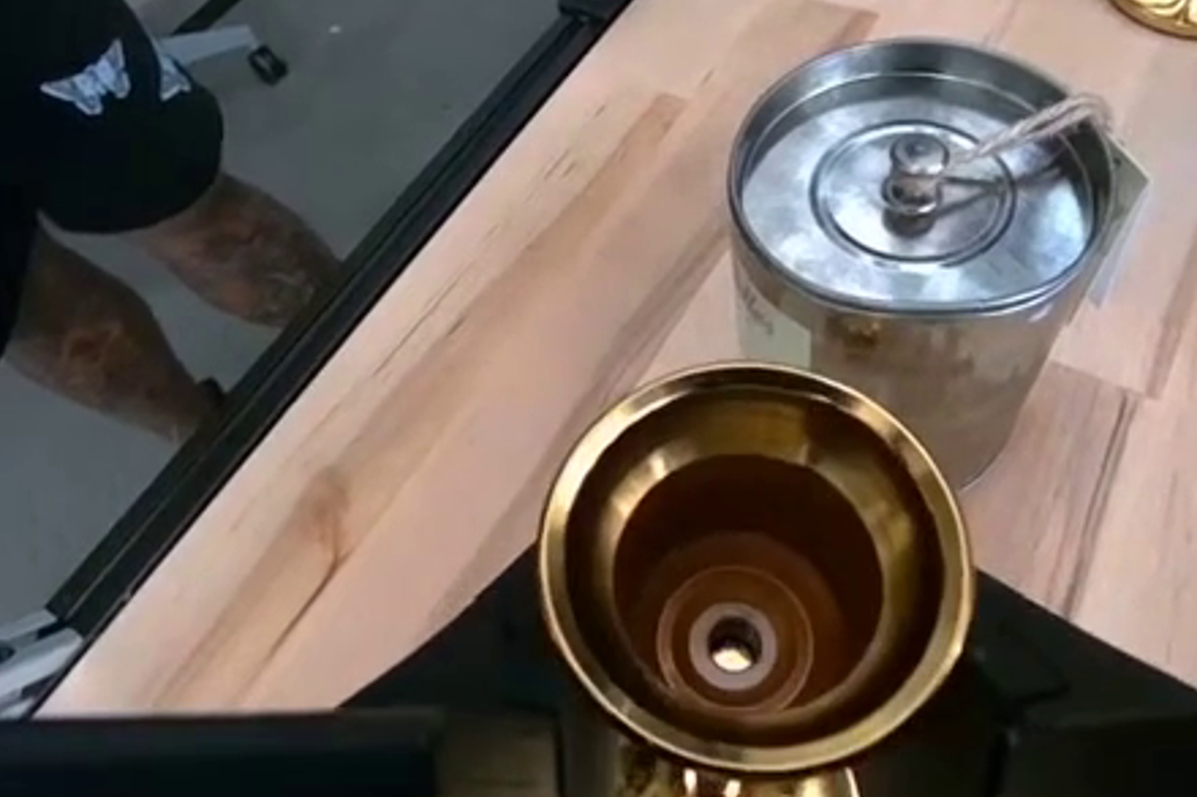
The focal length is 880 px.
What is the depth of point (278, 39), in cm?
177.9
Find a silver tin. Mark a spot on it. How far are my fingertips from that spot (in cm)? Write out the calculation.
Where the fingertips would meet: pixel (733, 521), depth ≈ 10.9 cm
Silver tin: pixel (918, 306), depth ≈ 16.4 cm
Ahead = object depth - fingertip depth = 16.4 - 10.9 = 5.5 cm
Right of the fingertips ≈ 4.0 cm
Down from the fingertips ≈ -3.1 cm
Straight-line distance = √(ahead² + right² + down²) = √(5.5² + 4.0² + (-3.1)²) = 7.5 cm
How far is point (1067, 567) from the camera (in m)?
0.222
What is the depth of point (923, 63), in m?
0.192
